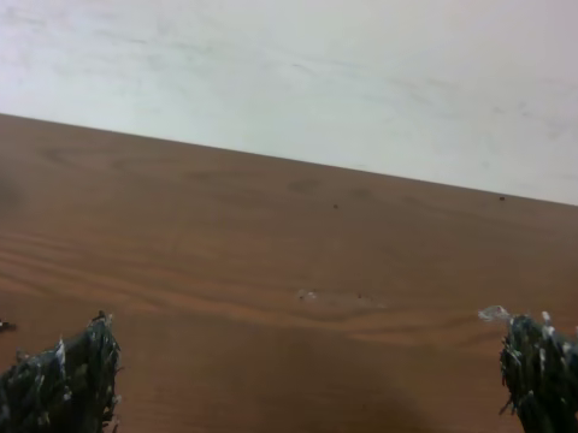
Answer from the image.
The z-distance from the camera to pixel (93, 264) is 34.9cm.
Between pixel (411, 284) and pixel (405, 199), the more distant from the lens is pixel (405, 199).
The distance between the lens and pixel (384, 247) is 43.7cm.
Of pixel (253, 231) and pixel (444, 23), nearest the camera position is pixel (253, 231).
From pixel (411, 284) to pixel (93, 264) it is 29.9cm.
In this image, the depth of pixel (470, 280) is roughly 40.6cm.
